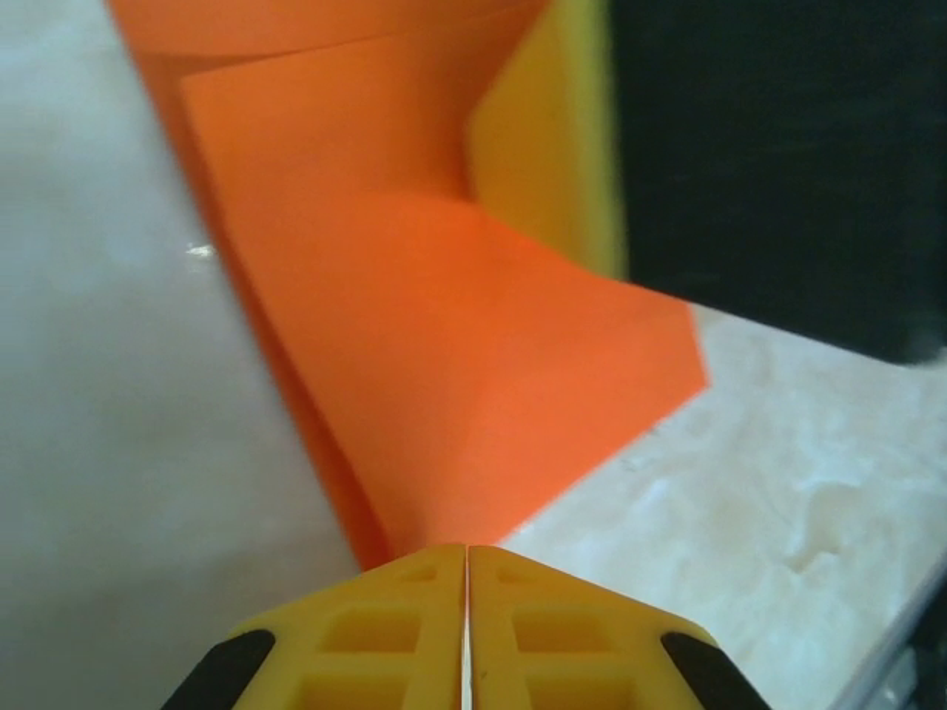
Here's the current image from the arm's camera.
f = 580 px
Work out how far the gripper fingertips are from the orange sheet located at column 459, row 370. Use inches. 1.4 in.
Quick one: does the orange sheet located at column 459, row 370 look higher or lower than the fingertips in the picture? Higher.
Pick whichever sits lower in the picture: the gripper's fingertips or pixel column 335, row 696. Pixel column 335, row 696.
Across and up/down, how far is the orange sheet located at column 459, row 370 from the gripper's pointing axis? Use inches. Left: 0.1 in; up: 0.9 in.
